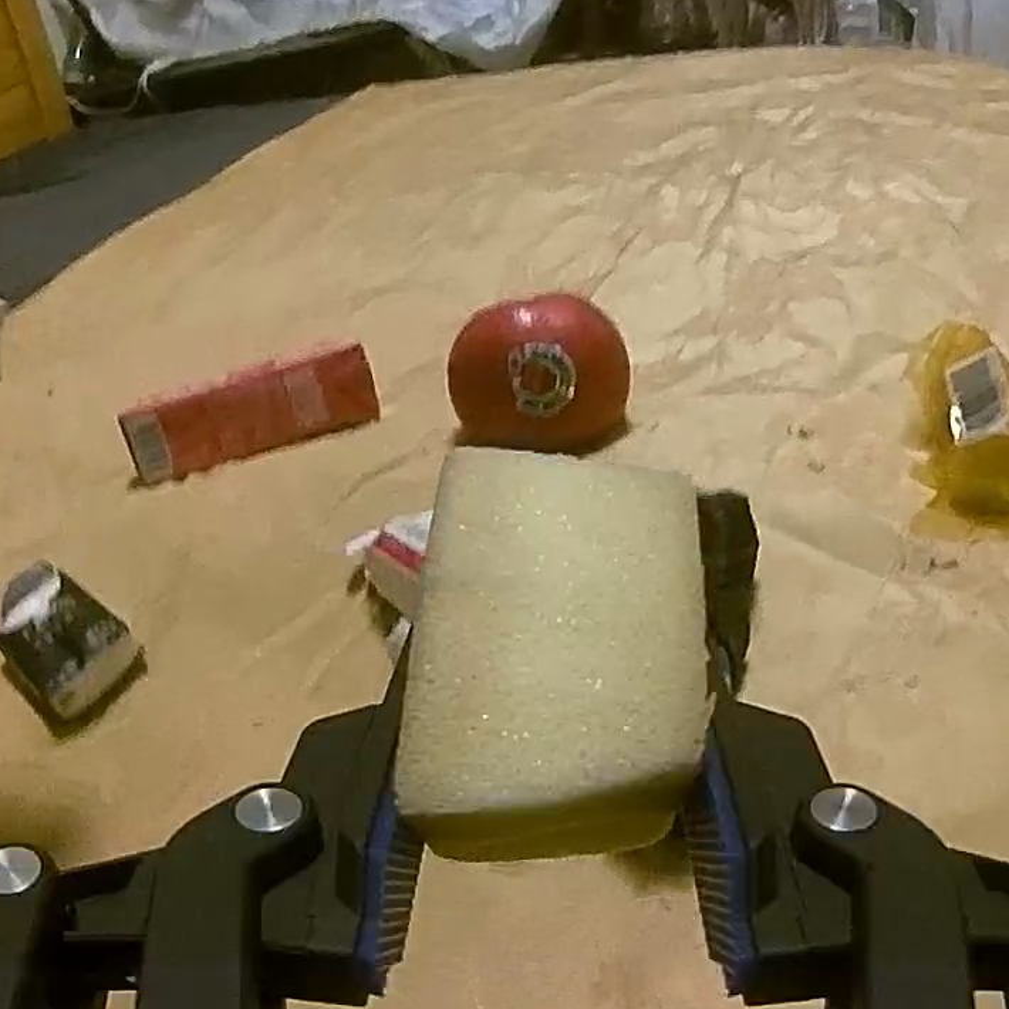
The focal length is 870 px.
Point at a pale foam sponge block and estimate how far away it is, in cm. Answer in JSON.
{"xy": [553, 726], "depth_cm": 8.7}
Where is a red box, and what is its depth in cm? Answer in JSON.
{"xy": [316, 392], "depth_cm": 40.2}
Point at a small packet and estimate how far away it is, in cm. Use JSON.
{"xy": [979, 431], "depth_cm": 29.4}
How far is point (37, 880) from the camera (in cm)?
6.1
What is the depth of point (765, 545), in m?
0.312
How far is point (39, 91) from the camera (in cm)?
160.9
